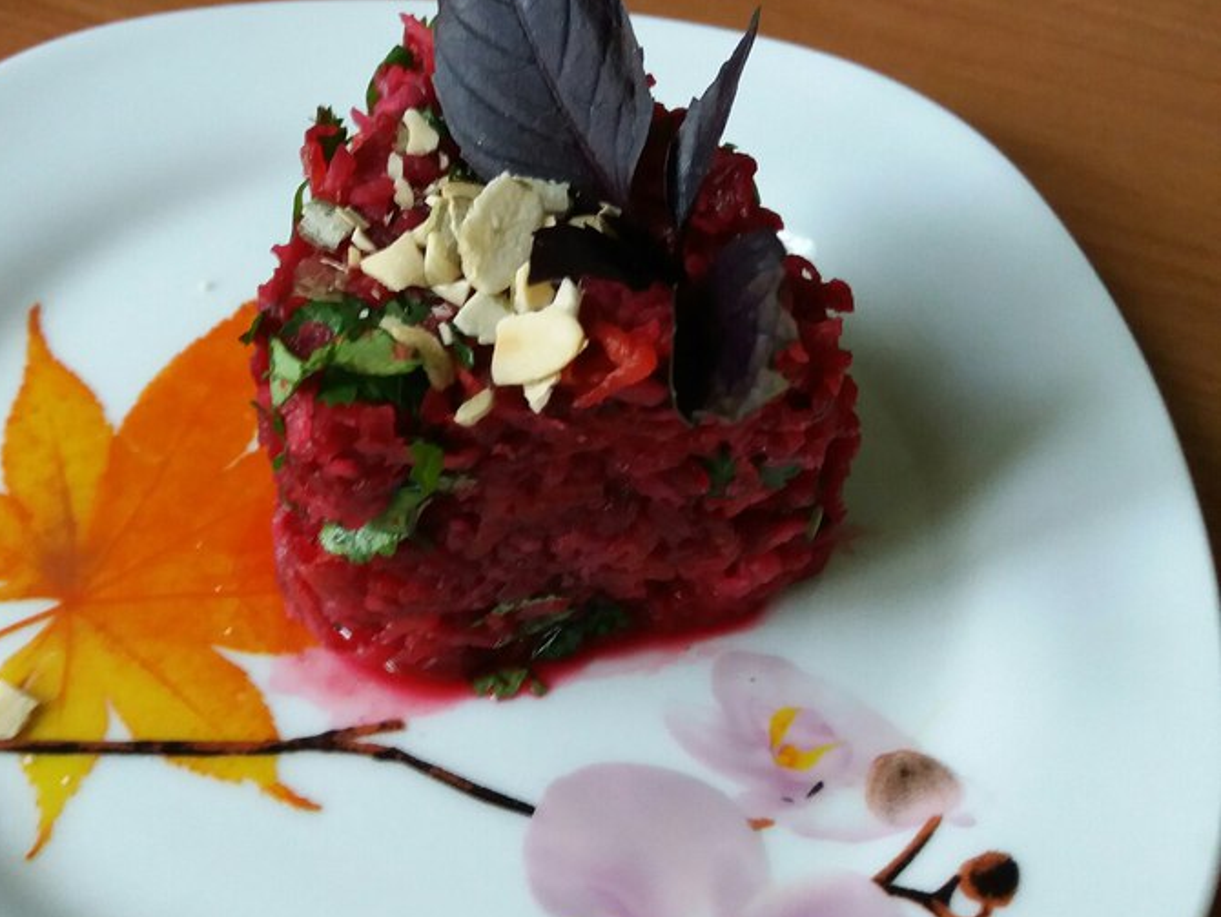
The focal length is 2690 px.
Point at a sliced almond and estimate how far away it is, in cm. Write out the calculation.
Position in the image: (500, 232)
Edge pixels: (478, 288), (518, 179)
Size in the image = √((518 − 478)² + (288 − 179)²) = 116 px
Physical size ≈ 1.6 cm
Depth = focal length × physical size / size in the image = 2690 × 1.6 / 116 = 37.1 cm
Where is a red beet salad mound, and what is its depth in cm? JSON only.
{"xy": [542, 340], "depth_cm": 36.1}
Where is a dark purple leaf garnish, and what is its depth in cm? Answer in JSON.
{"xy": [534, 53], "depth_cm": 36.5}
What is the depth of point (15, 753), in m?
0.389
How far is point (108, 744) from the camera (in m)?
0.391
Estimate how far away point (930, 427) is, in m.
0.419
